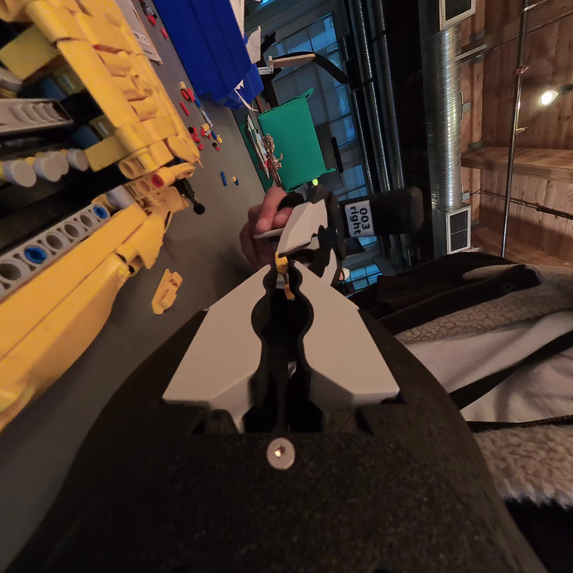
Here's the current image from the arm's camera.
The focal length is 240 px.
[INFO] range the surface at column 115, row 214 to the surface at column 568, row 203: 4.170 metres
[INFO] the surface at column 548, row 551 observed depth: 0.128 metres
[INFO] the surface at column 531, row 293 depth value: 0.261 metres
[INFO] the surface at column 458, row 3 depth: 2.381 metres
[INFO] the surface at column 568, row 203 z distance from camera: 2.652 metres
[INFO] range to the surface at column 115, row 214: 0.102 metres
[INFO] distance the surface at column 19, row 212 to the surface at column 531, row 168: 3.828 metres
